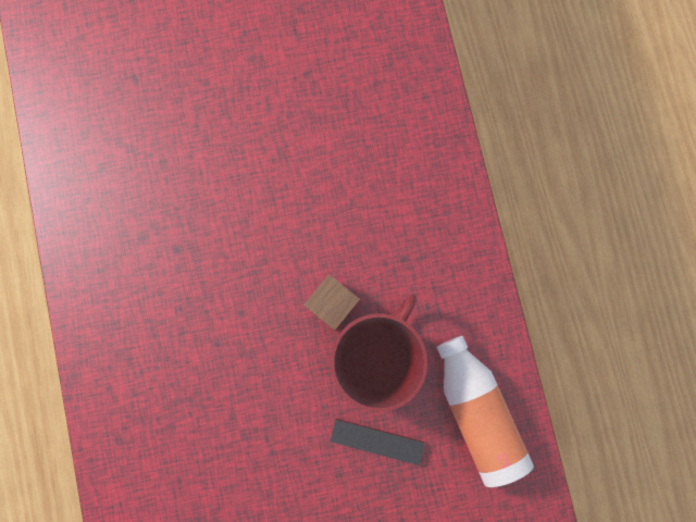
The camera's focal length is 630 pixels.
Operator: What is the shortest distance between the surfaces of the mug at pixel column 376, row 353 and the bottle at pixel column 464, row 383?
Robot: roughly 0.023 m
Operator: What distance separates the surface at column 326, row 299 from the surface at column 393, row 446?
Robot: roughly 0.173 m
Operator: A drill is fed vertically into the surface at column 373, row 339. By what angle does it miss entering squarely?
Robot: roughly 0°
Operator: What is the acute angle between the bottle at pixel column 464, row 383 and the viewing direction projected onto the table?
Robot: roughly 26°
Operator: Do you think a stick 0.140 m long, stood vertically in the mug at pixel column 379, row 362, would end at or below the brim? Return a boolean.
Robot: false
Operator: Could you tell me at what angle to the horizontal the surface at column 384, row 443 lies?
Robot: roughly 0°
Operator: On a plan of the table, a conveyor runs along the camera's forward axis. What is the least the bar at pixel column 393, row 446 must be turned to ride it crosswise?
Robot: roughly 15°
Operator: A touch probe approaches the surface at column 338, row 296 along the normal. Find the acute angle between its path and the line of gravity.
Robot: roughly 0°
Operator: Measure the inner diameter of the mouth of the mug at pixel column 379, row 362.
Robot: roughly 0.085 m
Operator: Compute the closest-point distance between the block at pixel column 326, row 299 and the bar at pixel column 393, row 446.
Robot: roughly 0.095 m
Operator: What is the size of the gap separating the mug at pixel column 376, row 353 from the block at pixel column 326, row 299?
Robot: roughly 0.009 m
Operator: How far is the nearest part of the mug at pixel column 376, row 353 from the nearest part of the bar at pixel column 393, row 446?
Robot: roughly 0.031 m
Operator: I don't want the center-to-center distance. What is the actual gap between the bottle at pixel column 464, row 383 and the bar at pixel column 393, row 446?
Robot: roughly 0.041 m
